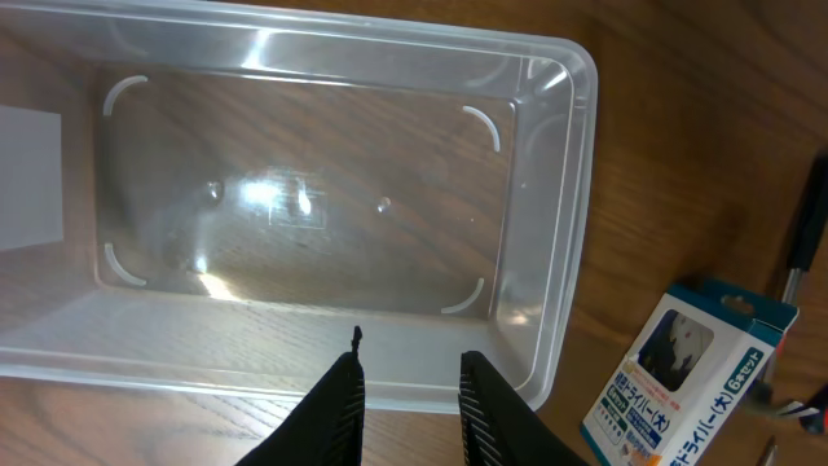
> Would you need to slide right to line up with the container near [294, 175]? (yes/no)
no
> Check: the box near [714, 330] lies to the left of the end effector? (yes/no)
no
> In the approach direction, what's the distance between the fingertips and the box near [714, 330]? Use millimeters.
131 millimeters ahead.
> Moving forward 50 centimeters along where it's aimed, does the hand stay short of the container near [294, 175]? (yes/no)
no
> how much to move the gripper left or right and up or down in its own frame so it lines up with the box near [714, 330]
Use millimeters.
It's 181 millimeters right and 86 millimeters down in the gripper's frame.
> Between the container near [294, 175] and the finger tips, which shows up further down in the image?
In the image, the finger tips appear further down.
